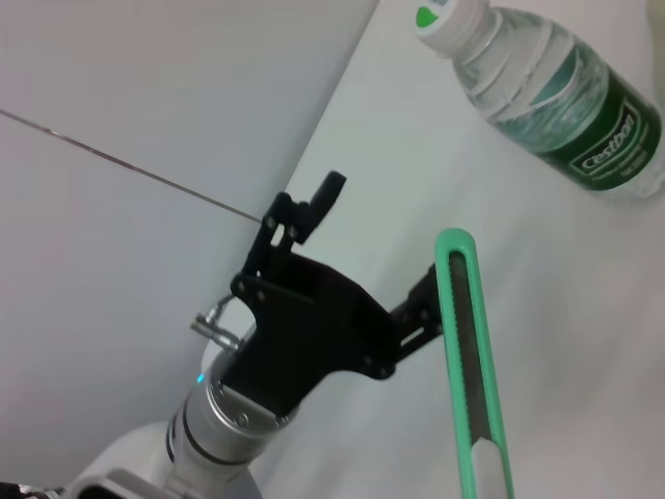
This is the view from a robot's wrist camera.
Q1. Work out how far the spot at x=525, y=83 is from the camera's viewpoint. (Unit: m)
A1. It's 0.310 meters away.

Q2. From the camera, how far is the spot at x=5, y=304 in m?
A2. 0.698 meters or so.

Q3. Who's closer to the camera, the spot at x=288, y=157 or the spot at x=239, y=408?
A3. Pretty sure it's the spot at x=239, y=408.

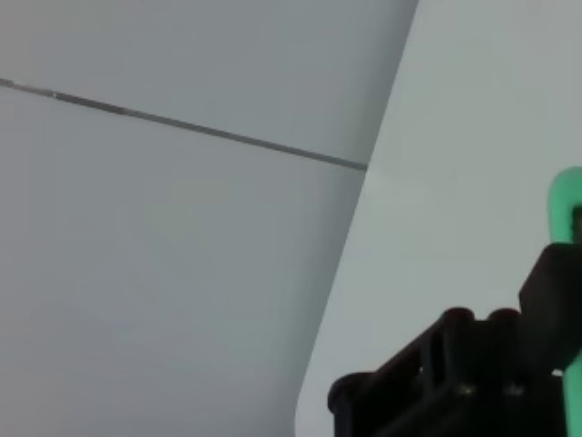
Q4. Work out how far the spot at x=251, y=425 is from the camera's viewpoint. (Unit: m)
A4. It's 0.812 meters away.

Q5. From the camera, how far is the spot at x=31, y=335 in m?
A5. 0.740 meters or so.

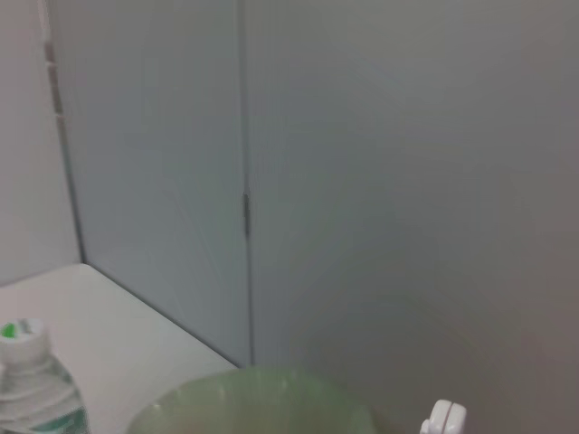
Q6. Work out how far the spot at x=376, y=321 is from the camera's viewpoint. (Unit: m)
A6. It's 0.438 meters away.

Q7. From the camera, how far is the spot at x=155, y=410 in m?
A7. 0.470 meters or so.

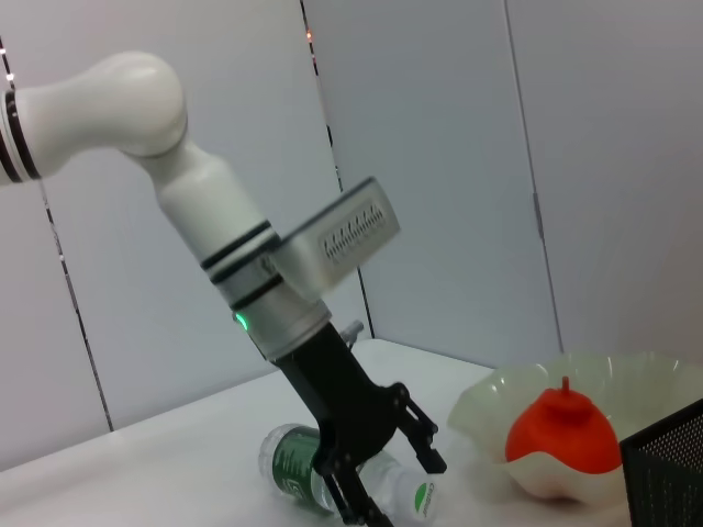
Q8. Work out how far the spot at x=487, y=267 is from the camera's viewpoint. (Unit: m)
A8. It's 0.772 meters away.

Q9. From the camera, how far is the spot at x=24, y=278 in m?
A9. 0.840 meters or so.

